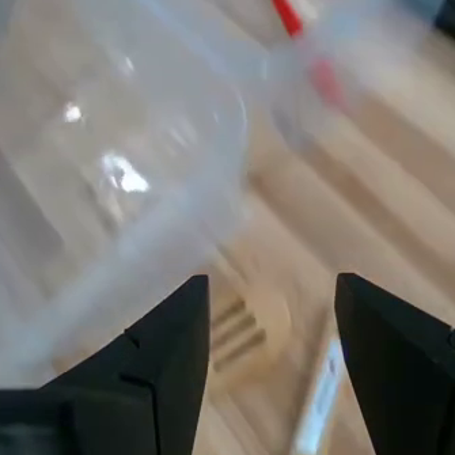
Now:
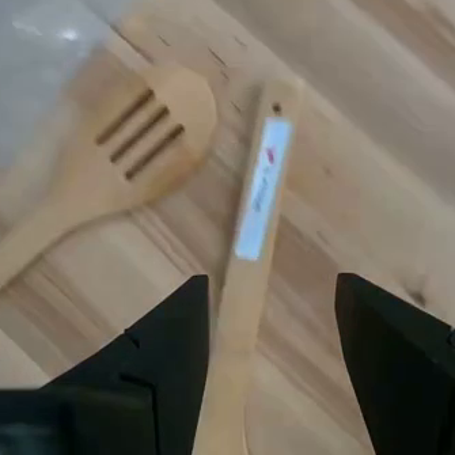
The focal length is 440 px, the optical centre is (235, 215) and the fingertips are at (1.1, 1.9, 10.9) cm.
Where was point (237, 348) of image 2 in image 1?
out of view
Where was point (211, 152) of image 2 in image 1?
[285, 356]
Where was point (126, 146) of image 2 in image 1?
[219, 342]
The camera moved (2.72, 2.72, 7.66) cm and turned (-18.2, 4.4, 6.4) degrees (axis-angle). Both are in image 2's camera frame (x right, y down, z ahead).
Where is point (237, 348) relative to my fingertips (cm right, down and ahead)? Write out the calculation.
Match in image 1: out of view, so can't triangulate
Depth by eye ≈ 22.9 cm
Right of the camera = (x - centre x) × depth / focal length = (237 - 235) × 22.9 / 440 = 0.1 cm
Down from the camera = (y - centre y) × depth / focal length = (348 - 215) × 22.9 / 440 = 6.9 cm
Offset = (right, down, depth) - fingertips = (0.1, 6.9, 22.9) - (1.1, 1.9, 10.9) = (-1.0, 5.0, 12.0) cm
If I closed now, would that point be between the fingertips? no
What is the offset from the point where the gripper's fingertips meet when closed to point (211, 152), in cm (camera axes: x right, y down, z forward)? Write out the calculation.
Match in image 1: (285, 356)
Lens distortion: small
Without the rotation = (285, 356) rotated by (18.2, -4.4, -6.4) degrees = (256, 207)
Parallax in y = 207 - 152 = 55 px
Pixels from centre = 207 - 215 = -8 px
Depth = (focal length × move down - pixels from centre × move ahead) / parallax = (440 × 2.72 - (-8) × 7.66) / 55 = (1196.8 - (-61.28)) / 55 = 1258.08 / 55 = 22.9 cm
Right of the camera = (x - centre x) × depth / focal length = (211 - 235) × 22.9 / 440 = -1.2 cm
Down from the camera = (y - centre y) × depth / focal length = (152 - 215) × 22.9 / 440 = -3.3 cm
Offset = (right, down, depth) - fingertips = (-1.2, -3.3, 22.9) - (1.1, 1.9, 10.9) = (-2.3, -5.2, 12.0) cm
If I closed now, would that point be between the fingertips? no
